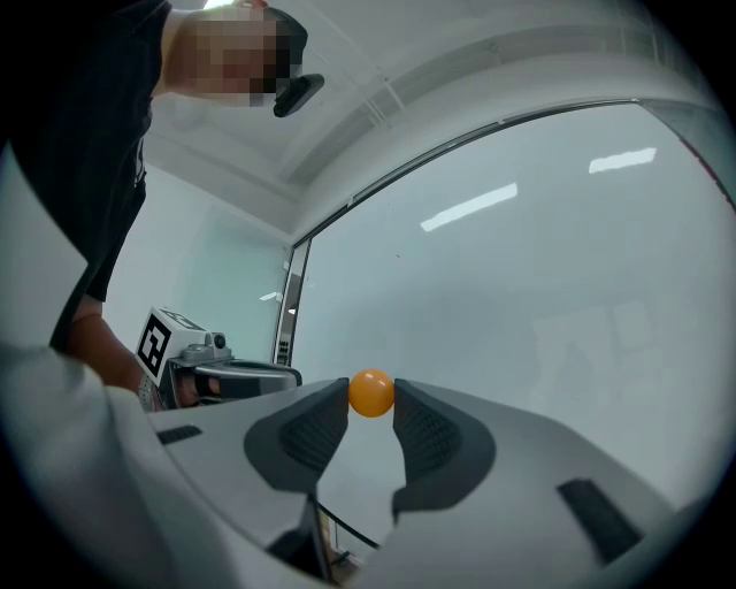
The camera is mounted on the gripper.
Operator: How far does the surface at (x=457, y=296) lie from the point of view of this shot?
[1] 24.9 cm [2] 70.3 cm [3] 41.9 cm
Robot: [1]
Operator: how far apart the orange magnet at (x=370, y=392) and the surface at (x=457, y=296)
[1] 11.9 cm [2] 20.7 cm
Robot: [2]
Operator: camera-to-surface at (x=266, y=351) minus camera-to-surface at (x=413, y=320)?
[1] 76.5 cm [2] 109.4 cm
Robot: [2]
Operator: Looking at this photo, what's the depth of the orange magnet at (x=370, y=392)?
[1] 20.7 cm [2] 10.0 cm [3] 4.9 cm
Robot: [2]
